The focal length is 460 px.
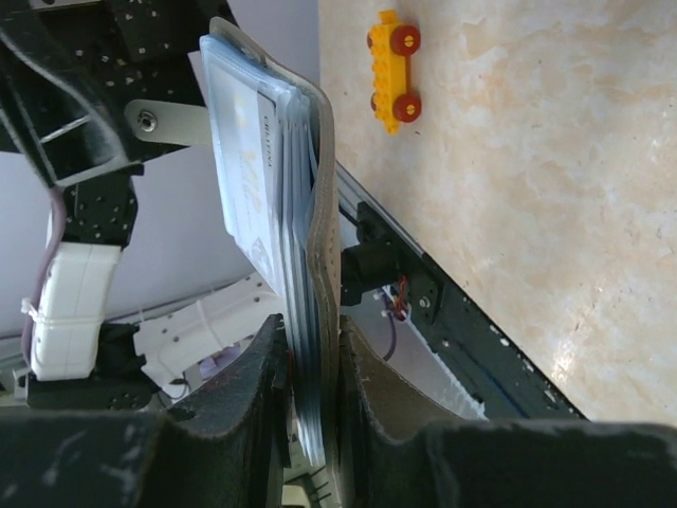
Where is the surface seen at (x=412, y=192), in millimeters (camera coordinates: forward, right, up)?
(536, 85, 72)

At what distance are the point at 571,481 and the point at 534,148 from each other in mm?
361

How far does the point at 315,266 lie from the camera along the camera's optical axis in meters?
0.12

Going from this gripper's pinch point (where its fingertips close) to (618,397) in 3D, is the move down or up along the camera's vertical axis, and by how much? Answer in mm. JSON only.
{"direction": "down", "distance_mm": 86}

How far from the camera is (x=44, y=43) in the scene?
0.20 metres

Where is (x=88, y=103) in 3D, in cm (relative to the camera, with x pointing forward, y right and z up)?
(18.9, -10.6, 6.4)

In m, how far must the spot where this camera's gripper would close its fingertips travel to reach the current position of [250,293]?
0.41

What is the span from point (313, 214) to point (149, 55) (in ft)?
0.61

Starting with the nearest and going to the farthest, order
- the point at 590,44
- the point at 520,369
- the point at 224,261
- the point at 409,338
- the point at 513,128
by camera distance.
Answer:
1. the point at 590,44
2. the point at 513,128
3. the point at 520,369
4. the point at 409,338
5. the point at 224,261

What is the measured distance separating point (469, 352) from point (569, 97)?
0.973 feet

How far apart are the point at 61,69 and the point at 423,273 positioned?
43.0 cm

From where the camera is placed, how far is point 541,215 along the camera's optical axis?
0.37 meters

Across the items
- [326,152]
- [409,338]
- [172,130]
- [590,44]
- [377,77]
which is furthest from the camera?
[409,338]

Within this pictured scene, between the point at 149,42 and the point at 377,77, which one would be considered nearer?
the point at 149,42

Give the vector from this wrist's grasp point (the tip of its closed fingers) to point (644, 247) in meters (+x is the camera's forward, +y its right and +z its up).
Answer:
(0.144, 0.202, 0.026)

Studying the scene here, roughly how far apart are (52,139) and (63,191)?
0.428 feet

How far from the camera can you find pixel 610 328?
0.34 meters

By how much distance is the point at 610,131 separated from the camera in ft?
0.96

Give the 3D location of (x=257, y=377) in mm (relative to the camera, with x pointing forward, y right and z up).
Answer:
(88, -16, -24)

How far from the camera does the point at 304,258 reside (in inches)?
4.52

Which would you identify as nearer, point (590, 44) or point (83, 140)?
point (83, 140)

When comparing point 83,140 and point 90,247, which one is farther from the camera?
point 90,247

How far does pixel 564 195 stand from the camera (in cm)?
33.9

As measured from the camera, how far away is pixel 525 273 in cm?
40.2

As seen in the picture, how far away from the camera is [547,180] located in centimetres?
35.0

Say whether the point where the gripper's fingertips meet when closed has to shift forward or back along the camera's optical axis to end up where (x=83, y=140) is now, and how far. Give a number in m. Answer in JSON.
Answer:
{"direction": "forward", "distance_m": 0.076}

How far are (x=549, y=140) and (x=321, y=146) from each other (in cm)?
28.4
